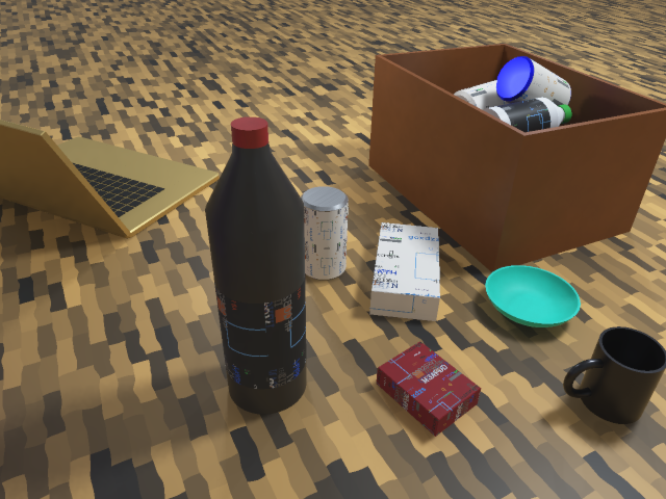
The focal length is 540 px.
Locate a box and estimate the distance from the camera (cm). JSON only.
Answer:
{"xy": [407, 272], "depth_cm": 73.7}

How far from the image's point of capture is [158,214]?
2.992 feet

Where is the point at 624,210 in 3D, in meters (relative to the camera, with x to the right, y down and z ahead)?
(0.482, -0.064, 0.874)

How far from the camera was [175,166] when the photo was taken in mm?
1055

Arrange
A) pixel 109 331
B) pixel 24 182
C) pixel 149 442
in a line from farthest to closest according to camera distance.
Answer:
pixel 24 182
pixel 109 331
pixel 149 442

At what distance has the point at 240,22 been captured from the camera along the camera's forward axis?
214.6 cm

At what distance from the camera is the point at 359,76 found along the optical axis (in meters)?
1.610

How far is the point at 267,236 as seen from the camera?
1.526 ft

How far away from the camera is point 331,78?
5.199ft

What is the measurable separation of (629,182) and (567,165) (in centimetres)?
16.2

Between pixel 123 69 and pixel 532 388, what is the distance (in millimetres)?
1451

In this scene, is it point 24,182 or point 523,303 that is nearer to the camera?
point 523,303

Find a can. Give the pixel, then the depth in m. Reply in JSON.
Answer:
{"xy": [325, 232], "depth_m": 0.737}

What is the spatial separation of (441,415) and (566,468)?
0.134 meters

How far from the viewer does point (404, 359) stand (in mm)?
622

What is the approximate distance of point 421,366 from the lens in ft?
2.010

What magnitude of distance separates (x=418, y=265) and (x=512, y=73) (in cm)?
36.9

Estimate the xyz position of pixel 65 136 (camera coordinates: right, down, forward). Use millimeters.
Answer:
(-569, -240, 1189)

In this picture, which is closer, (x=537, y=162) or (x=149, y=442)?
(x=149, y=442)
